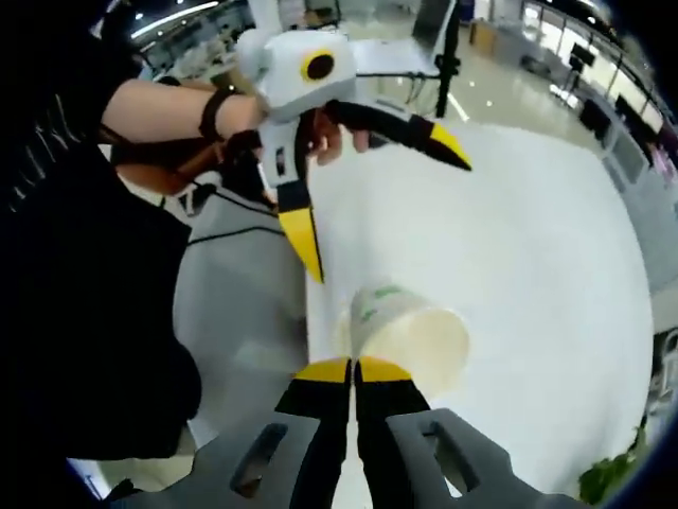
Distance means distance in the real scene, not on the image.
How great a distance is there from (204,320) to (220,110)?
244 mm

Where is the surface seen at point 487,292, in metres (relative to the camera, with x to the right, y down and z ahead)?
(0.227, 0.056, 0.322)

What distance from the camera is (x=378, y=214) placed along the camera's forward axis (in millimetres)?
392

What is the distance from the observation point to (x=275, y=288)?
1.117 feet

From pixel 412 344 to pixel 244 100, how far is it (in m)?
0.248

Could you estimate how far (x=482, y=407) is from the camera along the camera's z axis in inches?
9.97

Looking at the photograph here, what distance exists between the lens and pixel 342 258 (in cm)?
36.8

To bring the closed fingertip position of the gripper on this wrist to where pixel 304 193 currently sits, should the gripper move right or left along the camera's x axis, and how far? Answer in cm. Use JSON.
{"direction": "left", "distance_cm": 4.1}

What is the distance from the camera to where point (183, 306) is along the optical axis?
0.709 feet

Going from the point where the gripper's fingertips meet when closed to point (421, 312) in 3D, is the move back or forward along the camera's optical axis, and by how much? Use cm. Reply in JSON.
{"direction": "back", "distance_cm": 2.9}

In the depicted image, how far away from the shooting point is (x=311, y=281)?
0.359 metres

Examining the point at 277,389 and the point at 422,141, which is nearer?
the point at 422,141

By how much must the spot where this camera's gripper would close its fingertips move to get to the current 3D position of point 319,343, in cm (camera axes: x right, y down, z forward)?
(-5.9, 7.2, 19.3)

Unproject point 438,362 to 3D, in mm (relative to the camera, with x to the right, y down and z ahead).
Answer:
(46, 55, 105)

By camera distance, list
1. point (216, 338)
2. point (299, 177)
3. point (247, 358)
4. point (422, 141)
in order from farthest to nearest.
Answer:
point (247, 358) → point (216, 338) → point (422, 141) → point (299, 177)

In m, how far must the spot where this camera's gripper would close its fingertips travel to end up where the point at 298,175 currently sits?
0.121

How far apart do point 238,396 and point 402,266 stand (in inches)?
12.20

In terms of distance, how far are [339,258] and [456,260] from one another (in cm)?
19.5

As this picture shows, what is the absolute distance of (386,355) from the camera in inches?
3.90

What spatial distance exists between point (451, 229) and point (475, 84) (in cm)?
338.9

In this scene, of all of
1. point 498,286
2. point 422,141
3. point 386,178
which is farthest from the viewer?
point 386,178

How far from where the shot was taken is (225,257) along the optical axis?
0.275 meters

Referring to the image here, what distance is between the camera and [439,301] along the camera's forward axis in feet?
1.071

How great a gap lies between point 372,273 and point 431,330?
25.3cm

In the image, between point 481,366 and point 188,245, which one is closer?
point 188,245

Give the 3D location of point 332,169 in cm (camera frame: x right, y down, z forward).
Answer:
(-3.9, -18.6, 44.4)

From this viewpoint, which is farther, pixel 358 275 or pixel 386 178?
pixel 386 178
